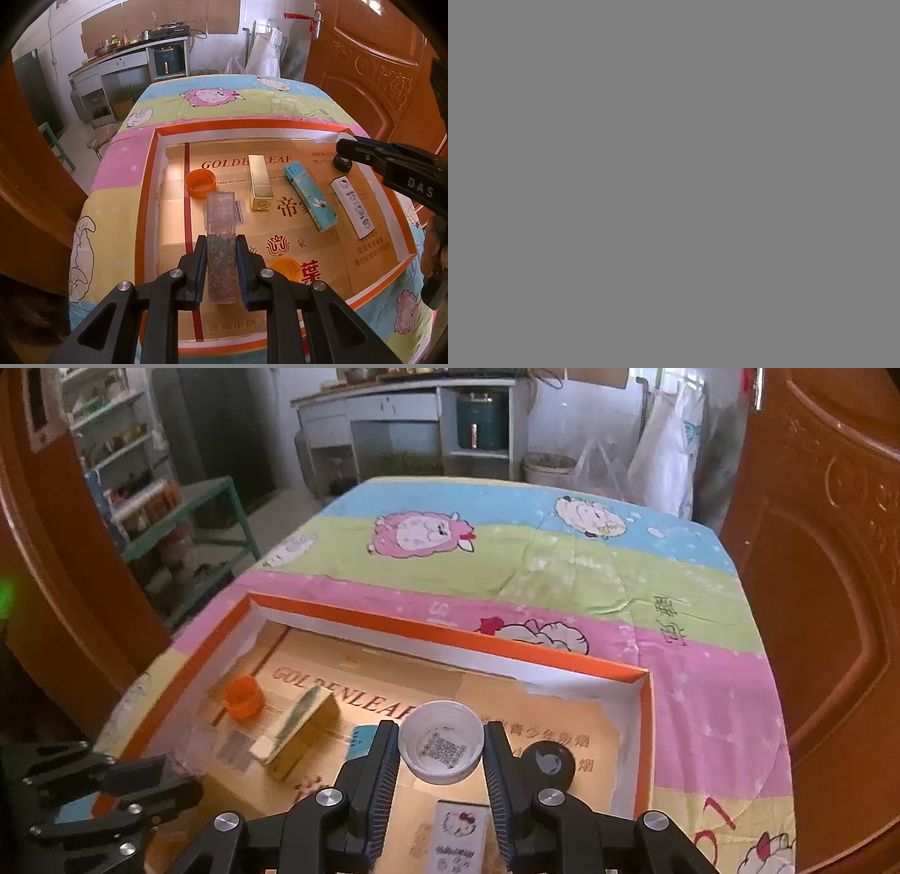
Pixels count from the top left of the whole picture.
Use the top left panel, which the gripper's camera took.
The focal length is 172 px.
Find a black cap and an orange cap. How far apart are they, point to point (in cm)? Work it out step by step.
Black cap: at (342, 164), depth: about 19.0 cm
Orange cap: at (200, 183), depth: about 17.7 cm
Difference in the image plane: about 18.8 cm
Depth difference = 19.0 - 17.7 = 1.3 cm
Straight-line distance = sqrt(difference in the image plane^2 + depth difference^2) = sqrt(18.8^2 + 1.3^2) = 18.8 cm
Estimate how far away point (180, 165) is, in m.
0.20
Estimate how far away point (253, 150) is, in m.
0.21
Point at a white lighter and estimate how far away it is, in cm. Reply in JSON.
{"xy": [352, 206], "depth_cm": 15.2}
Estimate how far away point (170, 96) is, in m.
0.32
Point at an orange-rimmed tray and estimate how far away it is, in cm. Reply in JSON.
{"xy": [146, 196], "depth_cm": 14.6}
